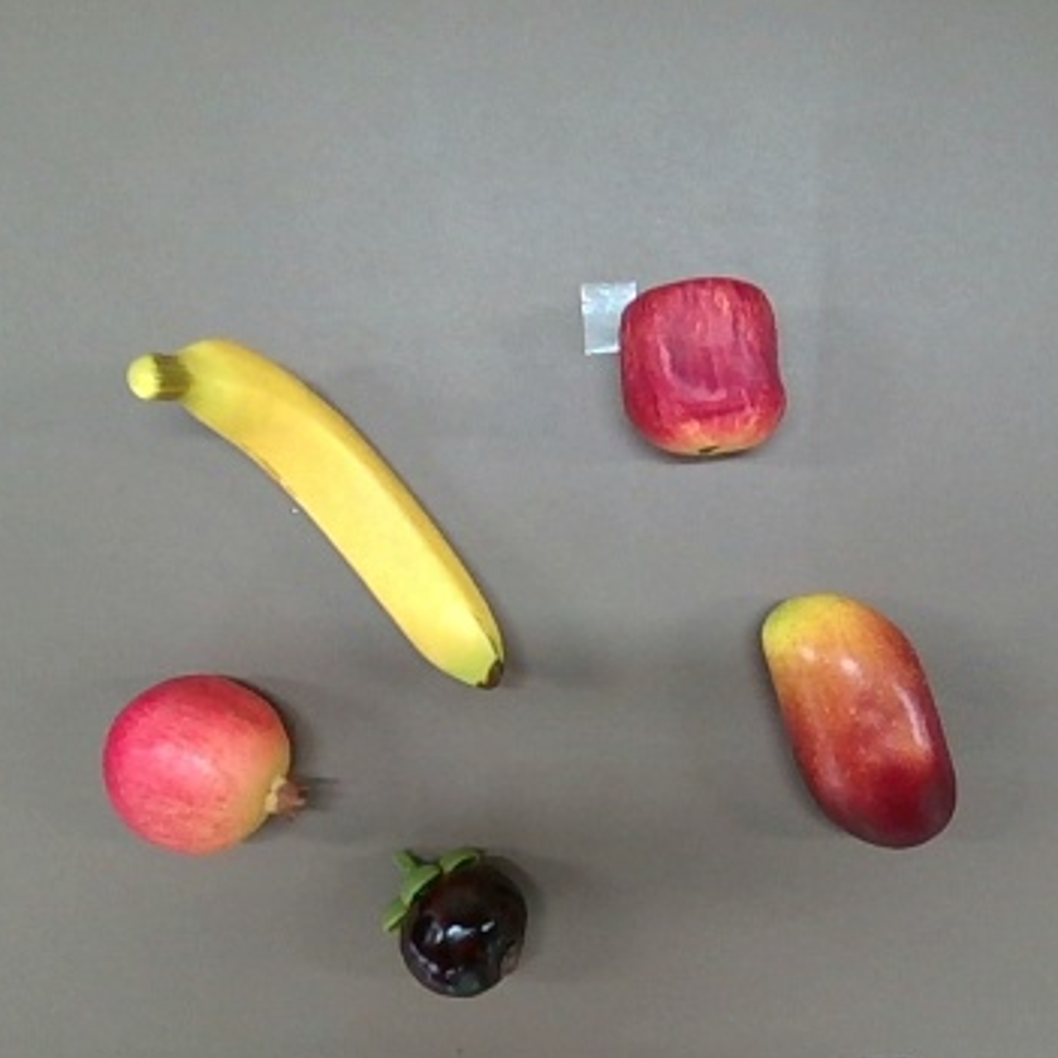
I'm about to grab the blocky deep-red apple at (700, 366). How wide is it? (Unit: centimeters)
6cm.

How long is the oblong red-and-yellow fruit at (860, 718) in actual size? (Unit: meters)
0.12m.

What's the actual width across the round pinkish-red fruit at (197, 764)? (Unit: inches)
3in.

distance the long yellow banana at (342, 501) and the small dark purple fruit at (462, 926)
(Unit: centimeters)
19cm.

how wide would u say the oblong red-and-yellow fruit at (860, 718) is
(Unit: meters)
0.06m.

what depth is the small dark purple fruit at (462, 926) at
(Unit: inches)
20in.

